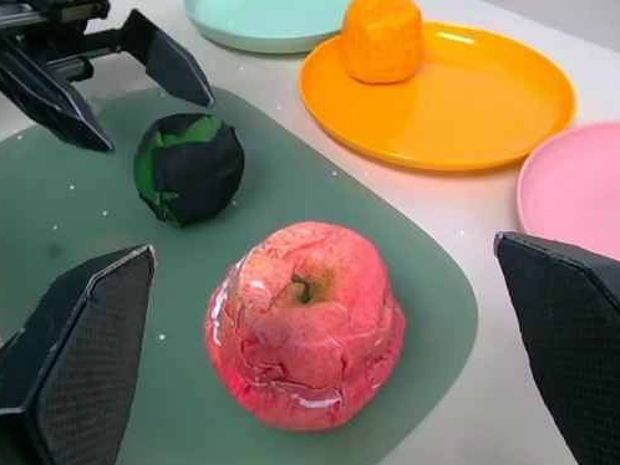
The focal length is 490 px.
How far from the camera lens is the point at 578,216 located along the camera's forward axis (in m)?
0.288

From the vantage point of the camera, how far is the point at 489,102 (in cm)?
37.3

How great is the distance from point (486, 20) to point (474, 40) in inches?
3.66

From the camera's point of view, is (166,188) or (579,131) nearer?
(166,188)

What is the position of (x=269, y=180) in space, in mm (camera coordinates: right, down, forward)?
(-25, -32, 308)

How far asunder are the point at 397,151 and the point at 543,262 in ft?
0.831

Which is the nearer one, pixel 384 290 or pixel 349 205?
pixel 384 290

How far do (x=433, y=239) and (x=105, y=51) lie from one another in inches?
8.79

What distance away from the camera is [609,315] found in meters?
0.070

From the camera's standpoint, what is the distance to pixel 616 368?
0.069 m

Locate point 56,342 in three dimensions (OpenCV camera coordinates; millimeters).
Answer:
(-32, 14, 61)

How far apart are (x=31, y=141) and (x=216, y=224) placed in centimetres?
15.8

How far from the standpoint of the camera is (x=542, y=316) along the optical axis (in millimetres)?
86

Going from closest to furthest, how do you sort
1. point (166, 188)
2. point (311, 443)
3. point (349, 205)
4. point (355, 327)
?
point (355, 327), point (311, 443), point (166, 188), point (349, 205)

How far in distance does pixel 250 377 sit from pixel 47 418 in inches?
4.53

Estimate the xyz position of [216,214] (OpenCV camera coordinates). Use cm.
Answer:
(-5.2, -1.0, 27.3)

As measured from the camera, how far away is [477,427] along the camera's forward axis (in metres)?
0.206

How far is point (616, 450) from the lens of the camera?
6.9 centimetres

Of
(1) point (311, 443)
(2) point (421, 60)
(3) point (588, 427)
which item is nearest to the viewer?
(3) point (588, 427)

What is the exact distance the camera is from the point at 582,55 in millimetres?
441

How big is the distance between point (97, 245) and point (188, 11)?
0.288 meters

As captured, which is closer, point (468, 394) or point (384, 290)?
point (384, 290)

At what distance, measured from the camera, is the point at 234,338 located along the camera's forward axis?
16.8 centimetres
